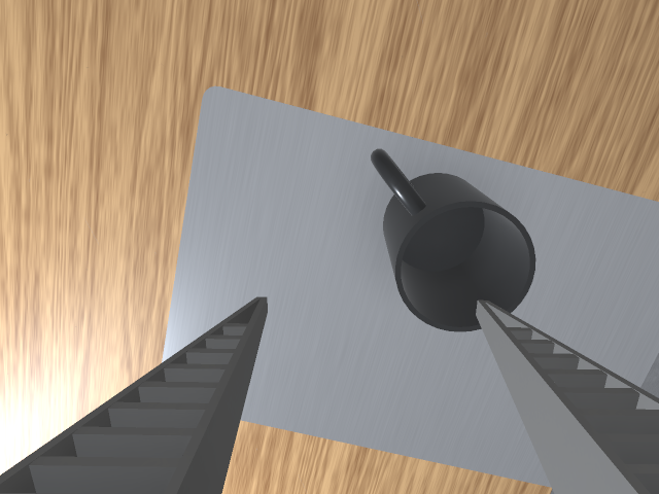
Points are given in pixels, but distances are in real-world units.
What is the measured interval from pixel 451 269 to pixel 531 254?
94 mm

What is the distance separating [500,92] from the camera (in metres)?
0.299

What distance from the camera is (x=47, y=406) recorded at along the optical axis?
0.387 m

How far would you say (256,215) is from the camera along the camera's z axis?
330 mm

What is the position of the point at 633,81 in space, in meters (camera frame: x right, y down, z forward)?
(0.194, -0.105, 0.294)

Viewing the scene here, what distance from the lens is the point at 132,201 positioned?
33.1cm

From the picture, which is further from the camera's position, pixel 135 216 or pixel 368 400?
pixel 368 400

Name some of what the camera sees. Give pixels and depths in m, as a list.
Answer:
- mug (452, 247): 0.328 m

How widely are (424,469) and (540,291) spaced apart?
18.0 centimetres

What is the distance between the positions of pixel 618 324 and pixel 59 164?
1.367ft

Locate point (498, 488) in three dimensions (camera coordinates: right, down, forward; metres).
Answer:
(0.145, 0.206, 0.397)

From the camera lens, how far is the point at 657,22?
28.3 centimetres

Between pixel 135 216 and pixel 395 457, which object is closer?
pixel 135 216

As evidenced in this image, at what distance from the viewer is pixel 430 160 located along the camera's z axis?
314mm

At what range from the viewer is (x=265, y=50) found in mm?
297

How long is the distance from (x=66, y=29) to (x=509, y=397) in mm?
406

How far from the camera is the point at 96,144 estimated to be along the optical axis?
1.048 ft
